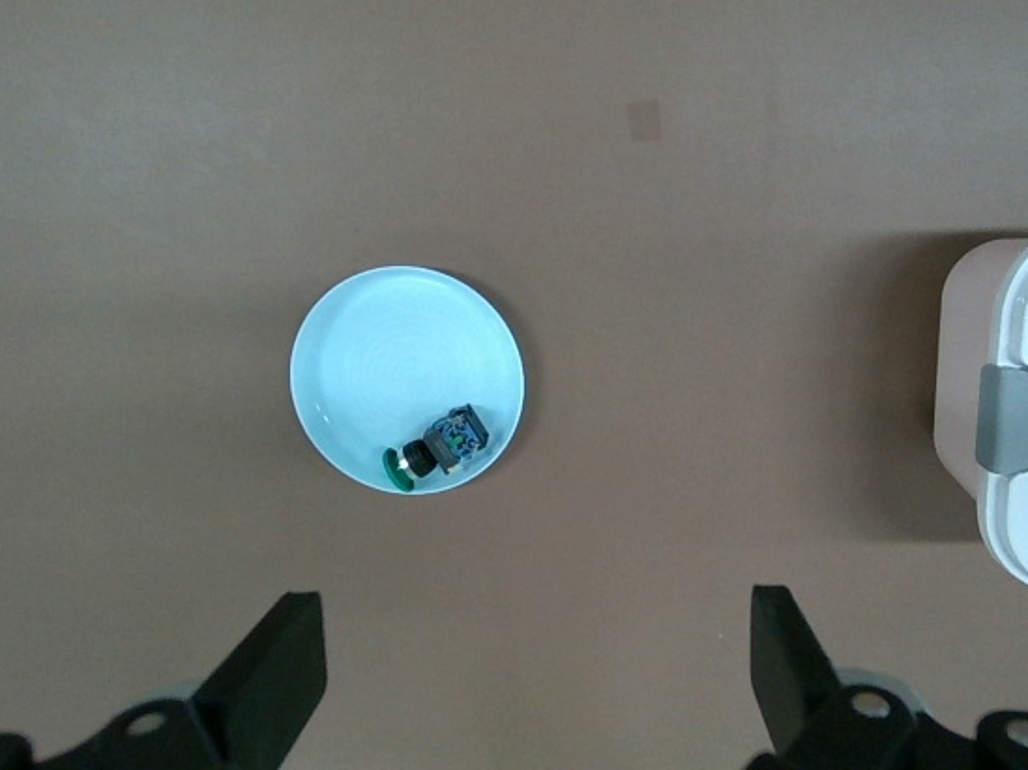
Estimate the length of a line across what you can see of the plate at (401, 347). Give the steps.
True size ≈ 18.2 cm
Edge pixels: (291, 380), (523, 380)
Size in pixels = 523 − 291 = 232 px
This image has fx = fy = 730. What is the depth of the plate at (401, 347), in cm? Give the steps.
Depth = focal length × true size ÷ size in pixels = 730 × 18.2 ÷ 232 = 57.3 cm
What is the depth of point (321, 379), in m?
0.578
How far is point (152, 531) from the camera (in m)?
0.616
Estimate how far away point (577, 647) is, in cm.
62.5
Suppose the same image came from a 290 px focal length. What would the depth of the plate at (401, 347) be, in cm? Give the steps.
Depth = focal length × true size ÷ size in pixels = 290 × 18.2 ÷ 232 = 22.8 cm
